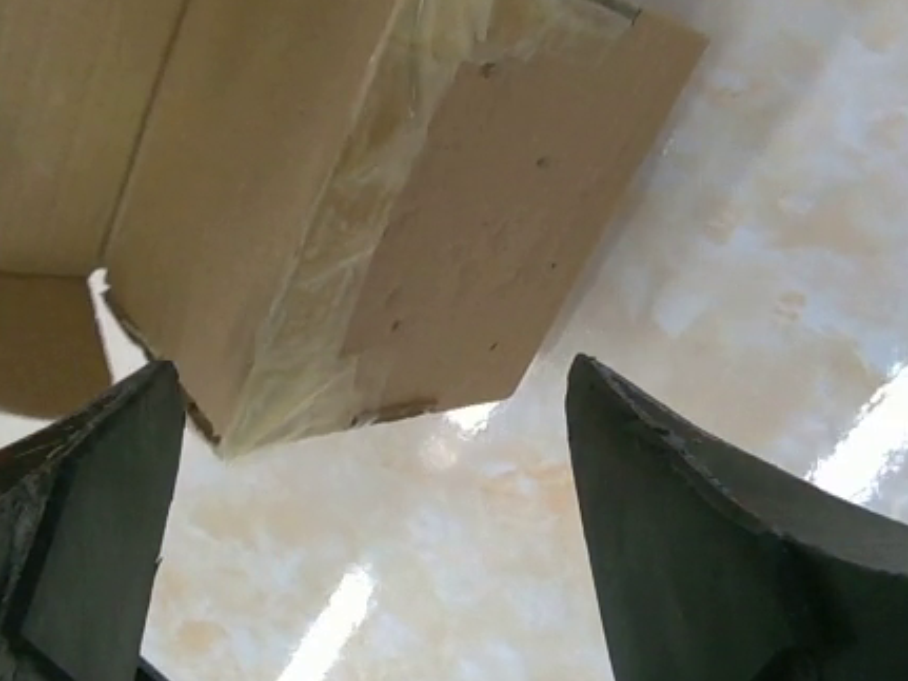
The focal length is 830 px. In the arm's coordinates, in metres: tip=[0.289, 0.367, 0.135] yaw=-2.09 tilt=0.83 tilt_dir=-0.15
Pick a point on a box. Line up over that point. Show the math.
Box: pixel (344, 127)
Spot straight below the gripper: (462, 327)
Error right in the picture ≈ -0.003 m
Error up in the picture ≈ 0.044 m
Picture right, in the arm's axes = (cos(yaw), sin(yaw)) = (cos(-2.09), sin(-2.09)) = (-0.496, -0.868)
Picture up, in the arm's axes = (-sin(yaw), cos(yaw)) = (0.868, -0.496)
Move = error right · picture right + error up · picture up = -0.003 · (-0.496, -0.868) + 0.044 · (0.868, -0.496) = (0.040, -0.019) m
Target = tip + move = (0.289, 0.367) + (0.040, -0.019) = (0.329, 0.348) m
Distance to move = √(0.040² + (-0.019)²) = 0.044 m
Lined up before the move (within 0.02 m)? 0.044 ≥ 0.02, so no
